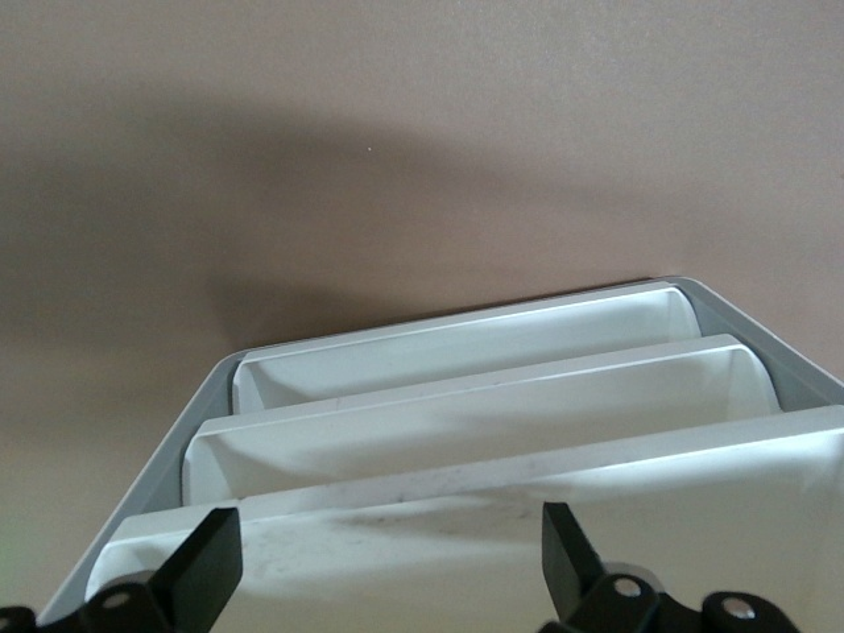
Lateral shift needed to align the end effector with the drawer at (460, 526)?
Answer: right: 2.2 centimeters
